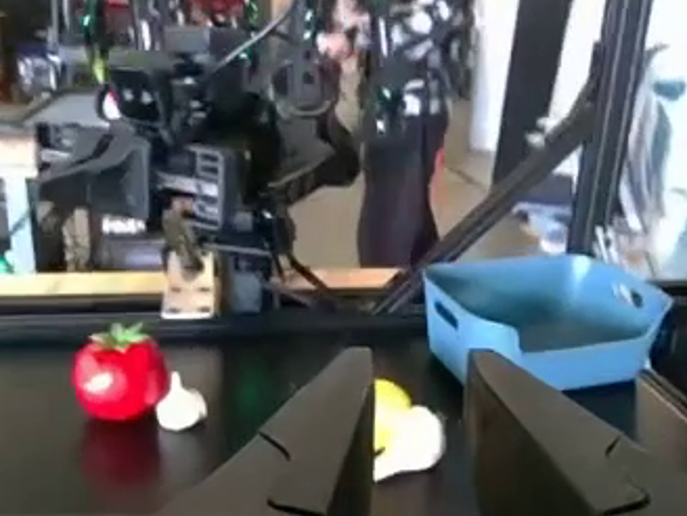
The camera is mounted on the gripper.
* **the red tomato at pixel (120,374) left-right relation to gripper:** Left.
* **viewer distance to the red tomato at pixel (120,374):** 49.2cm.
